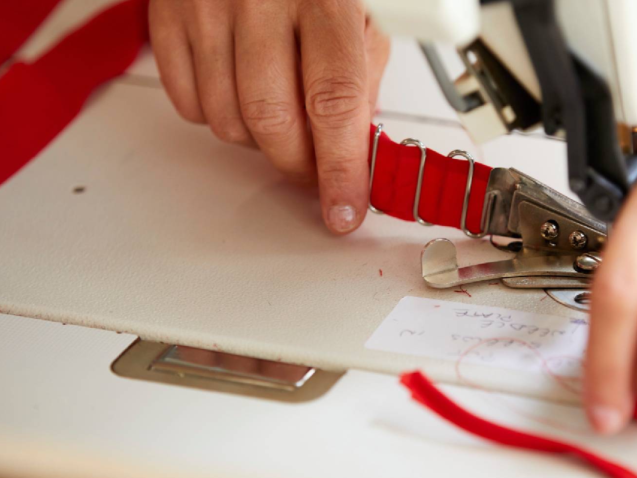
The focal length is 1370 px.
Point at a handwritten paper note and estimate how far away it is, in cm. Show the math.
Pixel: (483, 335)
Endpoints: (379, 325), (583, 347)
Size in the image = sqrt((583 - 379)**2 + (347 - 325)**2) = 205 px
Physical size ~ 6.3 cm
Distance from the camera = focal length * physical size / size in the image = 1370 * 6.3 / 205 = 42.1 cm
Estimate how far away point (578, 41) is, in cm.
38.1
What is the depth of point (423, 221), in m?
0.482
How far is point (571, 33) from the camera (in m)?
0.380
